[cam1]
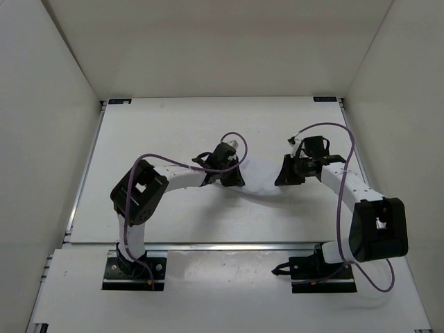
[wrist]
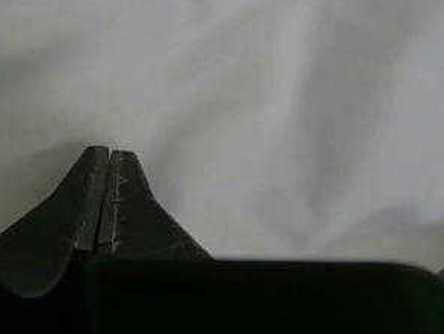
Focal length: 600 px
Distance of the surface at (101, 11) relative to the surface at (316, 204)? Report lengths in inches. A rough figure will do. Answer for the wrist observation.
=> The surface at (101, 11) lies at a distance from the surface at (316, 204) of about 4 in.
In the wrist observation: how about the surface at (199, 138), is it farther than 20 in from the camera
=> No.
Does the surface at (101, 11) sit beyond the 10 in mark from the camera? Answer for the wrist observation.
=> No.
